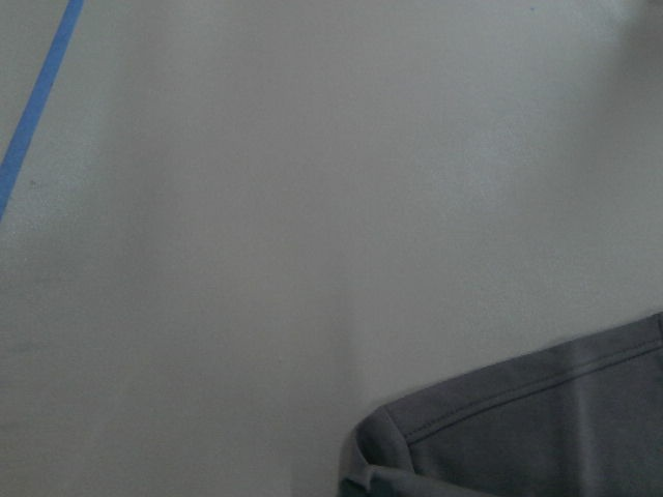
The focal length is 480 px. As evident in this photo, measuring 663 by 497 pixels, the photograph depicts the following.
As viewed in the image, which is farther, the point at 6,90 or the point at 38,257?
the point at 6,90

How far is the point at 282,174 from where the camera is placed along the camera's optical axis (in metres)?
0.24

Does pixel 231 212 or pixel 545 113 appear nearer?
pixel 231 212

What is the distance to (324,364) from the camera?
0.21 meters

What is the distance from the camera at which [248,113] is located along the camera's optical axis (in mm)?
259

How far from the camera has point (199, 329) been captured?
21.0cm

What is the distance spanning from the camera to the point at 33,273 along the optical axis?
0.712ft

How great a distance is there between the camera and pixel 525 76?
0.28 metres

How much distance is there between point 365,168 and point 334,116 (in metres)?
0.04

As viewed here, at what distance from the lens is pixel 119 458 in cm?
18.8

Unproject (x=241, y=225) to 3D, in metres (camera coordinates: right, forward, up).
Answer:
(-0.043, 0.232, 0.012)

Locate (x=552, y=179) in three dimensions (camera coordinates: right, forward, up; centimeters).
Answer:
(11.5, 25.1, 3.7)

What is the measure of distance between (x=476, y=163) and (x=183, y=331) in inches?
6.61

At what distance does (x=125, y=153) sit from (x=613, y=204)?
0.823 feet

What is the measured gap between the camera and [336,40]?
0.932 ft

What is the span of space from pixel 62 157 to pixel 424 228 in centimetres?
18.5

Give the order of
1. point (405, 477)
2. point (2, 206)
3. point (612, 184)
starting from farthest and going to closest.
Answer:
point (612, 184) > point (2, 206) > point (405, 477)

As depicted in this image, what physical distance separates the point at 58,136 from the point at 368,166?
16.1cm

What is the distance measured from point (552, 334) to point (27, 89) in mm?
295

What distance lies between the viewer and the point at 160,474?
187 mm

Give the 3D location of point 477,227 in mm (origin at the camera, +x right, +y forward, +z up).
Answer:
(72, 237, 11)

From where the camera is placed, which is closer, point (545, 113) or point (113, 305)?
point (113, 305)

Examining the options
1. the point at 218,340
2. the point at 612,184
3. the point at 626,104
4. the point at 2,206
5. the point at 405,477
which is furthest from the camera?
the point at 626,104
